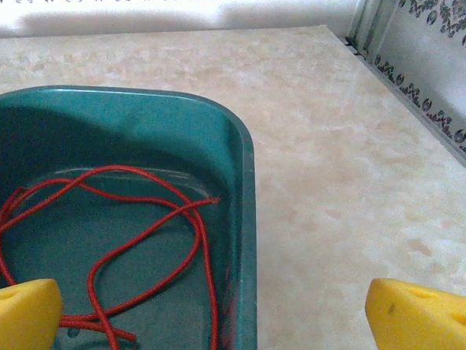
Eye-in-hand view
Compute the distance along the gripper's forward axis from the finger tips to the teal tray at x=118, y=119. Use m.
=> 0.123
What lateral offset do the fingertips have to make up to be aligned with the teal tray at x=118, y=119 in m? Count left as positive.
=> 0.059
